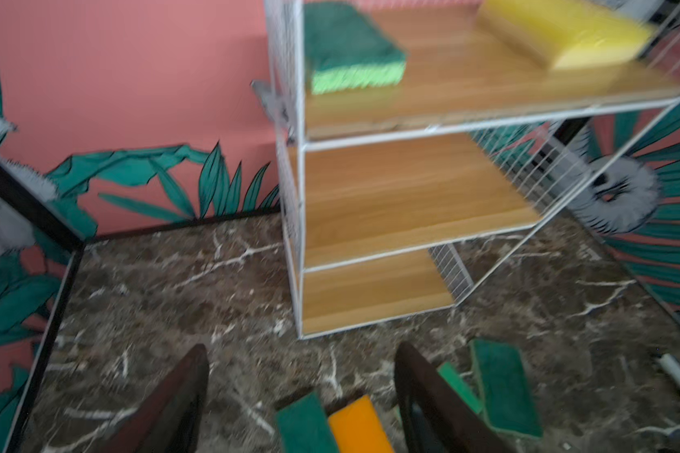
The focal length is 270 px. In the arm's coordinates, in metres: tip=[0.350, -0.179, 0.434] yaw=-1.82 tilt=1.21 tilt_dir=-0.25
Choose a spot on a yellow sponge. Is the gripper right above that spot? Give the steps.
Yellow sponge: pixel (357, 430)
Spot straight below the gripper: (295, 443)
Gap right in the picture ≈ 0.090 m
Gap up in the picture ≈ 0.013 m
Picture right, in the arm's axes = (cos(yaw), sin(yaw)) = (cos(-1.82), sin(-1.82)) = (-0.247, -0.969)
Picture up, in the arm's axes = (-sin(yaw), cos(yaw)) = (0.969, -0.247)
Move = gap right · picture right + gap up · picture up = 0.090 · (-0.247, -0.969) + 0.013 · (0.969, -0.247) = (-0.010, -0.090) m
Target = tip + move = (0.350, -0.179) + (-0.010, -0.090) = (0.340, -0.269) m
Distance to move = √((-0.010)² + (-0.090)²) = 0.091 m
Lined up (within 0.02 m)? 0.091 ≥ 0.02, so no
